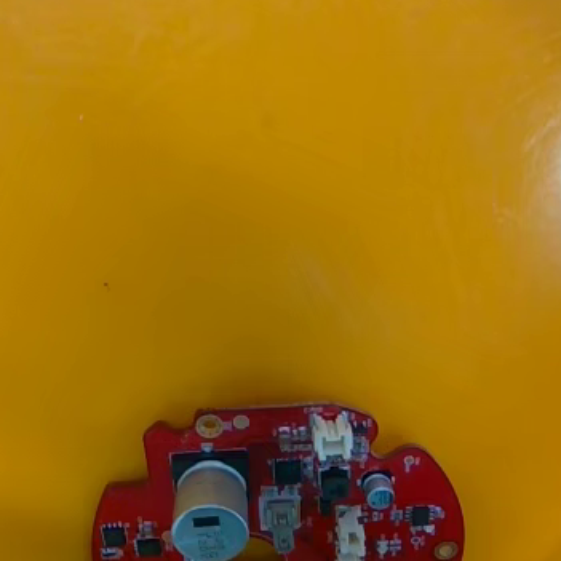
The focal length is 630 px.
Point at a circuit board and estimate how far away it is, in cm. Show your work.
Position in the image: (414, 525)
Edges: (93, 552), (462, 532)
Size in pixels = √((462 − 93)² + (552 − 532)²) = 370 px
Physical size ≈ 8.9 cm
Depth = focal length × physical size / size in pixels = 630 × 8.9 / 370 = 15.2 cm
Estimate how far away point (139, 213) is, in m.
0.12
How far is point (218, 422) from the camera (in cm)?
13.6
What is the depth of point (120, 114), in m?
0.11
